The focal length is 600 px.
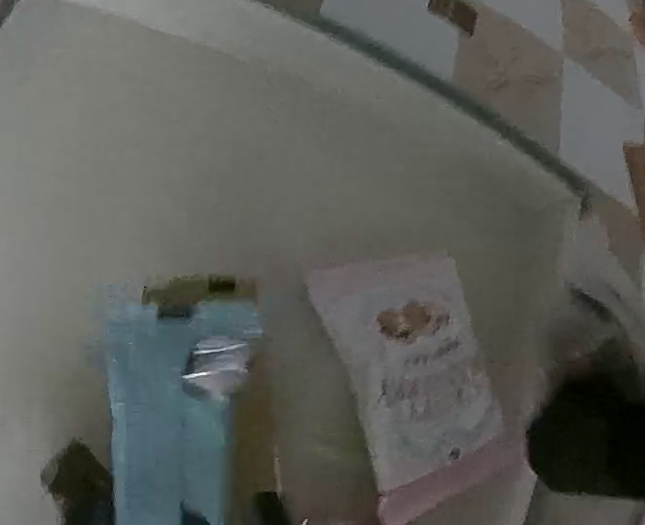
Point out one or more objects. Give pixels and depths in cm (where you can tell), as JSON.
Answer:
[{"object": "pink packet", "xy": [419, 379], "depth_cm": 18.0}, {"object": "white tray", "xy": [284, 31], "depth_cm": 19.6}, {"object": "brown packet", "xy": [200, 286]}, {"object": "blue packet", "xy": [176, 478], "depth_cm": 11.6}]

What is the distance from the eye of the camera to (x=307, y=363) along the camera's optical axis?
184 millimetres

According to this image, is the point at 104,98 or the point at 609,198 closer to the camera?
the point at 104,98

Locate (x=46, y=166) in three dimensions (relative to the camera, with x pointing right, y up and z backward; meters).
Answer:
(-0.083, 0.032, -0.169)

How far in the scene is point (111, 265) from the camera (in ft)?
0.554

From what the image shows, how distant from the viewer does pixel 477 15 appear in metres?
0.268

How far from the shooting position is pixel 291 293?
0.188 meters

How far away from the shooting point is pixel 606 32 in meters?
0.311

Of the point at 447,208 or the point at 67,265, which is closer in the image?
the point at 67,265

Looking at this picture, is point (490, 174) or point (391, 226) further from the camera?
point (490, 174)

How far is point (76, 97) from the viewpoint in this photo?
0.586ft

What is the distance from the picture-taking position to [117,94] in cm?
18.4

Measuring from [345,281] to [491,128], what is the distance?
0.267ft

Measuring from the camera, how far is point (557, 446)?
0.113 m

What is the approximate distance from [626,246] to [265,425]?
203mm

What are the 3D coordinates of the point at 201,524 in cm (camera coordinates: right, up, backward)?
(-2.4, -5.5, -11.5)

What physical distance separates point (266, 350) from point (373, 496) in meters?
0.058

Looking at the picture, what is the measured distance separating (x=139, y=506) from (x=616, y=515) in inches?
8.67
